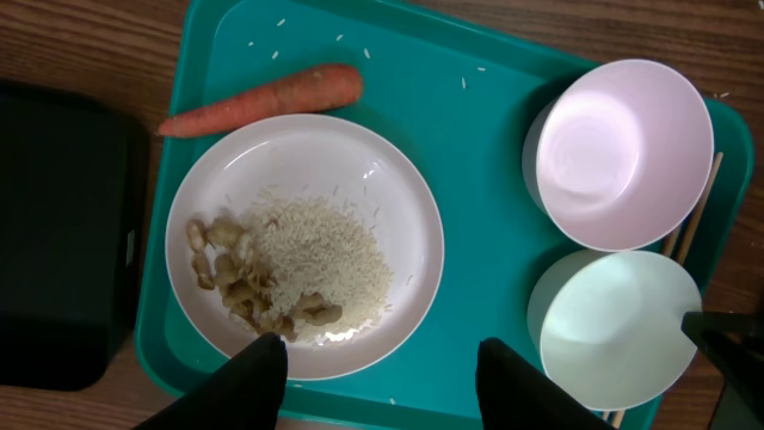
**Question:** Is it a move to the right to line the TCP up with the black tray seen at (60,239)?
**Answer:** No.

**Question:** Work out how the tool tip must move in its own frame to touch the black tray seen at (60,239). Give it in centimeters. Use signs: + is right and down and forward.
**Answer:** (-22.0, 5.7, 15.7)

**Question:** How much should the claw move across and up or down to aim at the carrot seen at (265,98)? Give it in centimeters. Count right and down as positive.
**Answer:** (-7.1, -3.3)

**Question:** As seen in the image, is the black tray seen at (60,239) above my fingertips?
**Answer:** Yes.

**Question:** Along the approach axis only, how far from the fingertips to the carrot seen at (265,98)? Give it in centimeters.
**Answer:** 17.0

